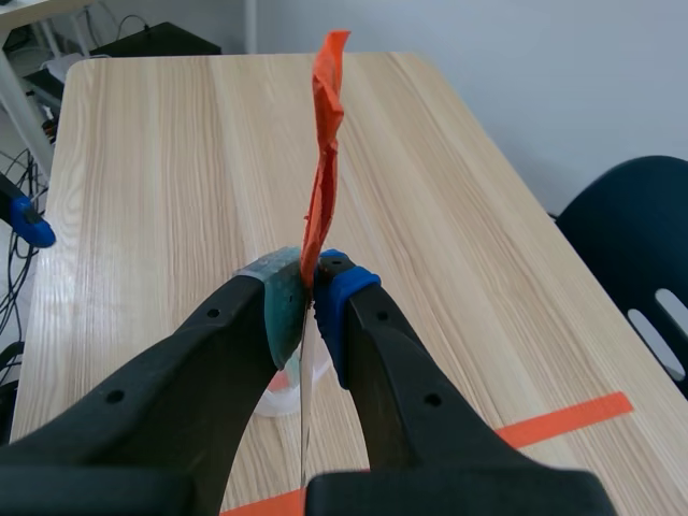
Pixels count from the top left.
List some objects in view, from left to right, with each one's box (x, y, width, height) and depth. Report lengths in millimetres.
- orange tape strip: [220, 392, 413, 124]; 379 mm
- clear plastic cup: [255, 324, 76, 93]; 367 mm
- dark blue chair: [556, 156, 132, 214]; 581 mm

